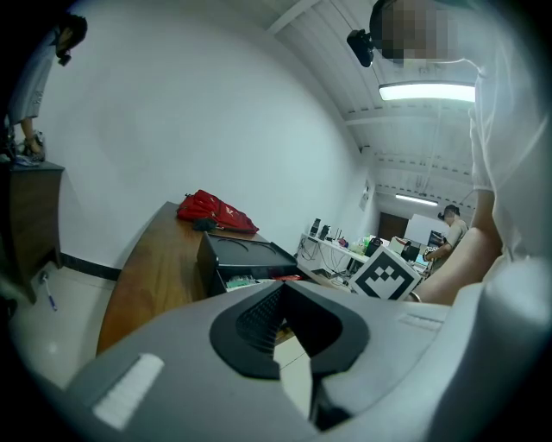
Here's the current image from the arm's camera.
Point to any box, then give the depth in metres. (246, 255), 0.31 meters
